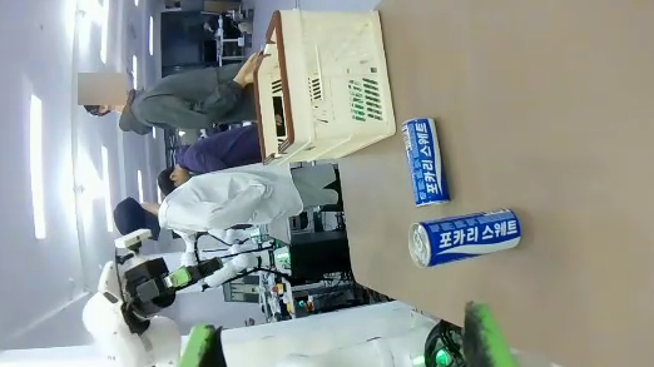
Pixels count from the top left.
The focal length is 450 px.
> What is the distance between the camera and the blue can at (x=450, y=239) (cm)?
49.6
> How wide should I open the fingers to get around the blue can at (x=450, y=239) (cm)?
4.9
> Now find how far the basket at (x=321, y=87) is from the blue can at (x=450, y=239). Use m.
0.412
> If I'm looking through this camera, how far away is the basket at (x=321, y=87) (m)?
0.786
